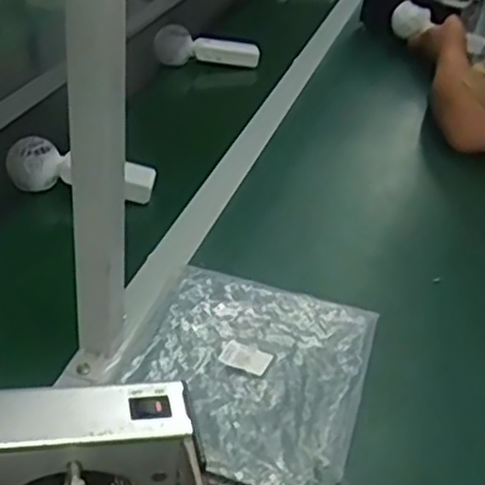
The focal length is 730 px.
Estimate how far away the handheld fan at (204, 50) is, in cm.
126.0
